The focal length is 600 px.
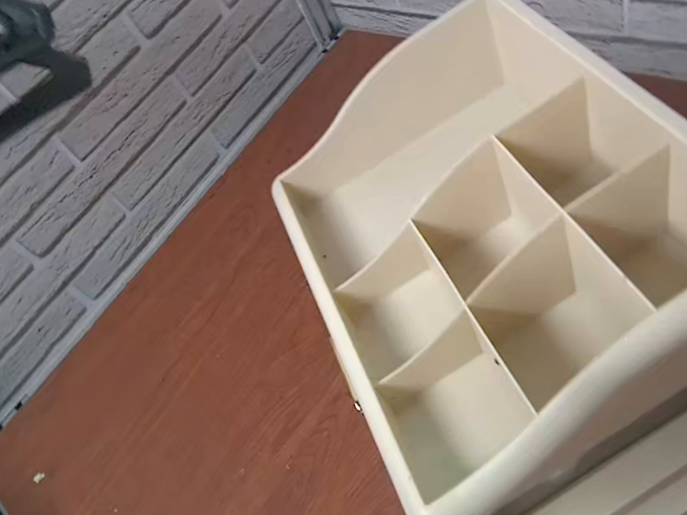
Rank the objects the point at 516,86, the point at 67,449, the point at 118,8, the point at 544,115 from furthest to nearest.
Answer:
the point at 118,8 > the point at 67,449 > the point at 516,86 > the point at 544,115

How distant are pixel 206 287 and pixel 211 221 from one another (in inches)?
3.86

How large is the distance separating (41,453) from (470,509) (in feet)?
1.973

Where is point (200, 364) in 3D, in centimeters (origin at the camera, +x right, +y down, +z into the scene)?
(-14.6, 10.4, 64.7)

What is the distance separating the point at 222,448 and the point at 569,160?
1.401 ft

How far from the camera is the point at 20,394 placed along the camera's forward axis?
793 mm

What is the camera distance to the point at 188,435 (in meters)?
0.602

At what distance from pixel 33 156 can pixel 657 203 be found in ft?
2.266

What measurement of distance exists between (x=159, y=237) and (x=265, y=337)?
30.7 cm

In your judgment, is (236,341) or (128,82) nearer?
(236,341)

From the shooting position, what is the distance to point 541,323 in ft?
0.803

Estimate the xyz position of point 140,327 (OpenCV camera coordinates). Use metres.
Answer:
(-0.228, 0.075, 0.715)

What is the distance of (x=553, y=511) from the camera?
0.853 ft

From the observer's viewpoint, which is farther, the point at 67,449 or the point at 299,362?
the point at 67,449

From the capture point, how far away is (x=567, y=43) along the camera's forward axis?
0.849 feet

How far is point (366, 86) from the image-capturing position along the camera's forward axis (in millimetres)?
321

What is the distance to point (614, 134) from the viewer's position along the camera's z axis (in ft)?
0.805

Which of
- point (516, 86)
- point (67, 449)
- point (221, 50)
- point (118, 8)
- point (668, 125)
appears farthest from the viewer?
point (221, 50)

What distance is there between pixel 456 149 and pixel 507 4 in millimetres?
75

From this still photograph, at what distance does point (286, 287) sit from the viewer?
25.81 inches

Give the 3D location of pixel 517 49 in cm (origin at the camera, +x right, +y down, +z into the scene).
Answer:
(9.1, -10.1, 30.2)

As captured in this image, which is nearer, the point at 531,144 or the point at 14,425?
the point at 531,144

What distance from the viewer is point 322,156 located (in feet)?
1.109
